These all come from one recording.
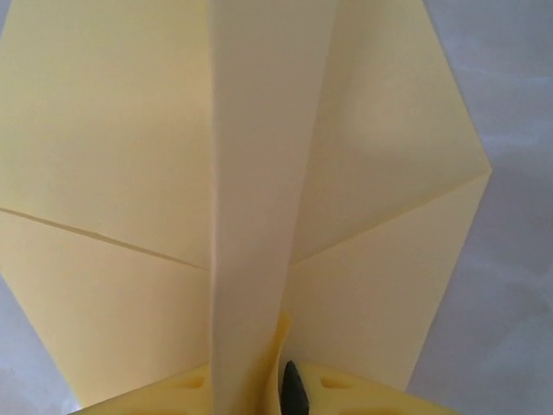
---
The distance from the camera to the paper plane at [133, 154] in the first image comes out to 93 mm.
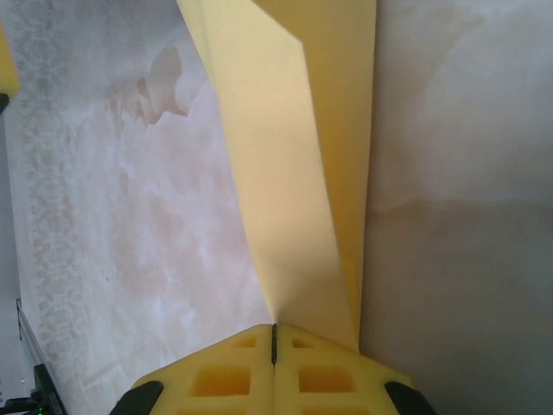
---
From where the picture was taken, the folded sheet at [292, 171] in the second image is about 68 mm away.
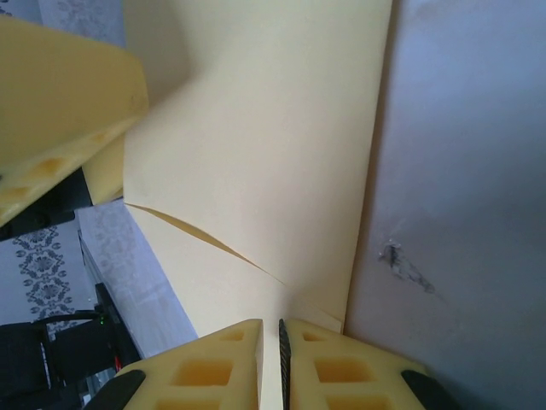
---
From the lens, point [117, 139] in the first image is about 93 mm away.
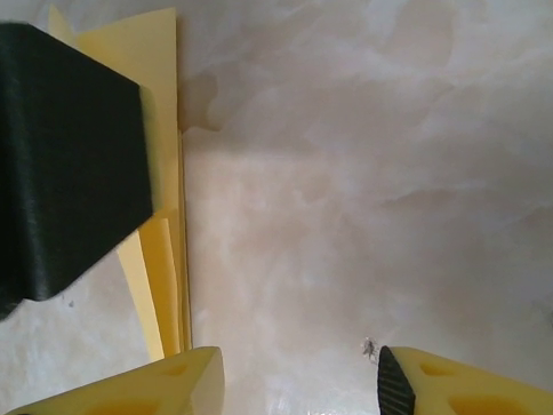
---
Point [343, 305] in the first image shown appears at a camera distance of 90 mm.
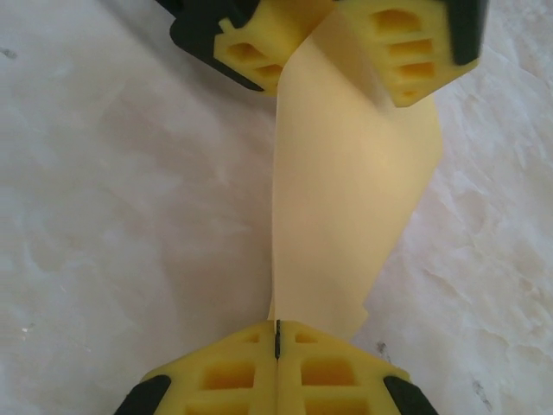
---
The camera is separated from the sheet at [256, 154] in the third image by 97 mm.
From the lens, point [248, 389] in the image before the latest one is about 163 mm away.
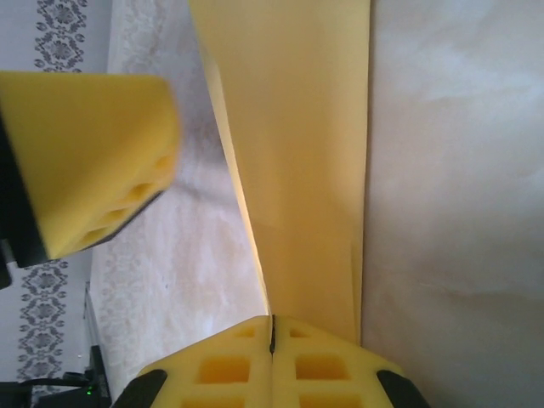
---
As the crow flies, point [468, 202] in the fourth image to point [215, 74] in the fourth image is 117 mm.
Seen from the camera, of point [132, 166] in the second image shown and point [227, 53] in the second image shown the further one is point [132, 166] in the second image shown.
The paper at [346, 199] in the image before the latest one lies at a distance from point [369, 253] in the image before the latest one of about 28 mm.
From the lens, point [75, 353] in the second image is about 301 mm away.
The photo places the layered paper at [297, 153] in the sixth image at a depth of 98 mm.
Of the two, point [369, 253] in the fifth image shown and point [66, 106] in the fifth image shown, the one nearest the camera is point [66, 106] in the fifth image shown.
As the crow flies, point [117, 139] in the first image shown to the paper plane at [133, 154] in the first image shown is 5 mm.
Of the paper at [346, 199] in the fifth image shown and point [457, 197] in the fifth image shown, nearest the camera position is the paper at [346, 199] in the fifth image shown.
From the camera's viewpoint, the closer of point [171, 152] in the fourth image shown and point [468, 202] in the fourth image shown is point [468, 202] in the fourth image shown.
